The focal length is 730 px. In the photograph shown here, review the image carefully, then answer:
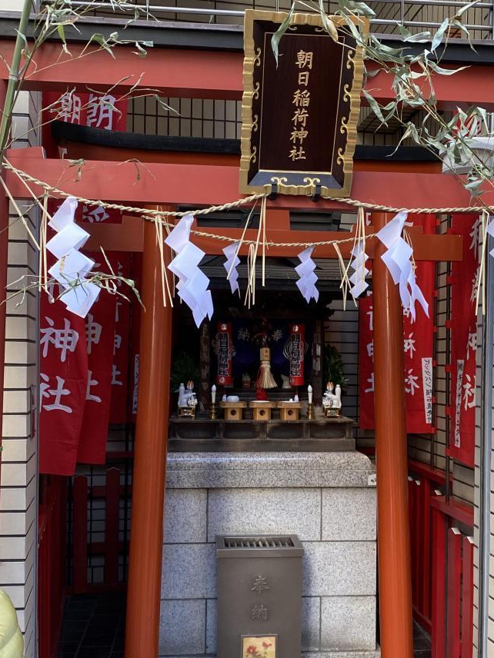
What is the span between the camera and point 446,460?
6.21 meters

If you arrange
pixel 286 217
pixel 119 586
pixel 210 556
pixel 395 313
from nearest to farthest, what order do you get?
pixel 286 217 → pixel 395 313 → pixel 210 556 → pixel 119 586

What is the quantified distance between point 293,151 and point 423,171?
2440 mm

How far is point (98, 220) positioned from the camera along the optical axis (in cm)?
571

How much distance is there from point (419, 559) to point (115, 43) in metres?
5.72

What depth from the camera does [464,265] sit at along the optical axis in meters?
5.38

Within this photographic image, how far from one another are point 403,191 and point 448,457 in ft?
10.4

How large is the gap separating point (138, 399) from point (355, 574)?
9.60ft

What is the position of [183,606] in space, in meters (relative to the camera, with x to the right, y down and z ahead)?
(-0.57, 2.49, 6.37)

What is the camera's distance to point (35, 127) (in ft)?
13.3

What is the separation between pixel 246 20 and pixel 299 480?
4.32 m

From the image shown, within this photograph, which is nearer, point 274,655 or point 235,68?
point 235,68

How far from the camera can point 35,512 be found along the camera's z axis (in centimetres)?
448

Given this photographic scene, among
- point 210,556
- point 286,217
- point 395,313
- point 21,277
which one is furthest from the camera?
point 210,556

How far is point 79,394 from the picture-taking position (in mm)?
5384

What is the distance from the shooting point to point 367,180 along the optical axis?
3658 millimetres

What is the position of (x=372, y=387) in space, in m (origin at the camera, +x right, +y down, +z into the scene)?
(1.34, 0.63, 7.72)

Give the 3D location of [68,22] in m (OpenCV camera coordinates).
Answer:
(-0.69, -1.18, 2.97)

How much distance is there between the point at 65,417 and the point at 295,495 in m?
2.35

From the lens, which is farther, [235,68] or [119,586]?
[119,586]

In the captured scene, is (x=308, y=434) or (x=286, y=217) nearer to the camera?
(x=286, y=217)

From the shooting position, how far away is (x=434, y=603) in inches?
239

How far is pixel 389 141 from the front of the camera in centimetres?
900
